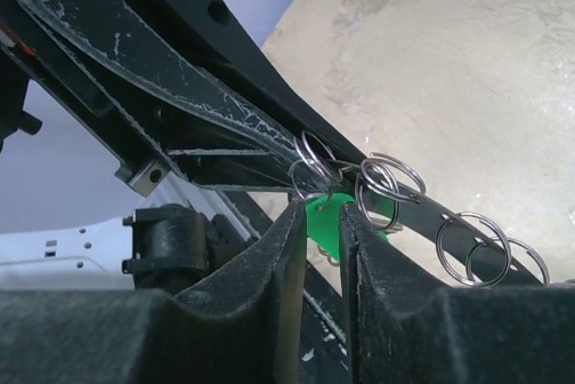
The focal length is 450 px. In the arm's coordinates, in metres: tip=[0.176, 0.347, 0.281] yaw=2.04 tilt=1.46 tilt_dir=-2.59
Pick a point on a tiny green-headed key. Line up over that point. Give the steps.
Tiny green-headed key: at (328, 215)
Where the gripper would land: (535, 332)
Gap right in the image ≈ -0.003 m
Gap up in the image ≈ 0.004 m
Image right, in the arm's axes = (cos(yaw), sin(yaw)) = (cos(2.04), sin(2.04)) = (-0.452, 0.892)
Image up, in the arm's axes = (-sin(yaw), cos(yaw)) = (-0.892, -0.452)
Move = gap right · image right + gap up · image up = -0.003 · (-0.452, 0.892) + 0.004 · (-0.892, -0.452) = (-0.002, -0.004) m
Goal = tip + move = (0.176, 0.347) + (-0.002, -0.004) = (0.174, 0.343) m
Length of the move = √((-0.002)² + (-0.004)²) = 0.004 m
Lined up before the move (within 0.02 m)? 0.004 < 0.02, so yes
